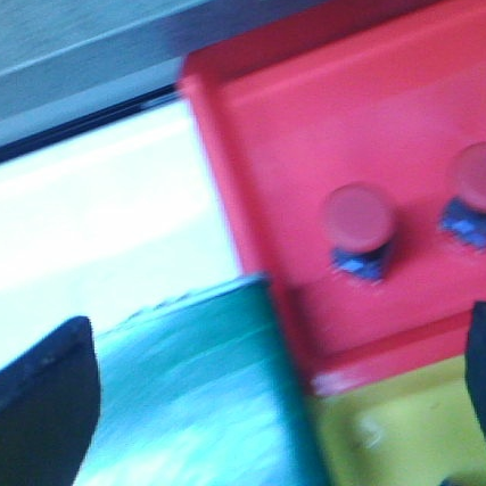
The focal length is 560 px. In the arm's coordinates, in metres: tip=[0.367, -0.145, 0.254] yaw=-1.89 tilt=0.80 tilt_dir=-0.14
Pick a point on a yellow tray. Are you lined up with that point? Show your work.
Yellow tray: pixel (405, 429)
Where the gripper would land, going straight down: (362, 415)
Offset right in the picture ≈ 0.022 m
Offset up in the picture ≈ -0.007 m
Picture right, in the arm's axes = (cos(yaw), sin(yaw)) = (cos(-1.89), sin(-1.89)) = (-0.314, -0.949)
Picture up, in the arm's axes = (-sin(yaw), cos(yaw)) = (0.949, -0.314)
Move = offset right × picture right + offset up × picture up = 0.022 × (-0.314, -0.949) + (-0.007) × (0.949, -0.314) = (-0.014, -0.019) m
New position = tip + move = (0.367, -0.145) + (-0.014, -0.019) = (0.353, -0.164) m
Distance to move = √((-0.014)² + (-0.019)²) = 0.024 m
Lined up (within 0.02 m)? 0.024 ≥ 0.02, so no
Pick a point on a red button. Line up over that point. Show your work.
Red button: pixel (360, 221)
Where the gripper would land, going straight down: (362, 415)
Offset right in the picture ≈ 0.010 m
Offset up in the picture ≈ 0.088 m
Picture right, in the arm's axes = (cos(yaw), sin(yaw)) = (cos(-1.89), sin(-1.89)) = (-0.314, -0.949)
Picture up, in the arm's axes = (-sin(yaw), cos(yaw)) = (0.949, -0.314)
Move = offset right × picture right + offset up × picture up = 0.010 × (-0.314, -0.949) + 0.088 × (0.949, -0.314) = (0.080, -0.037) m
New position = tip + move = (0.367, -0.145) + (0.080, -0.037) = (0.447, -0.182) m
Distance to move = √(0.080² + (-0.037)²) = 0.088 m
Lined up before moving (within 0.02 m)? 0.088 ≥ 0.02, so no
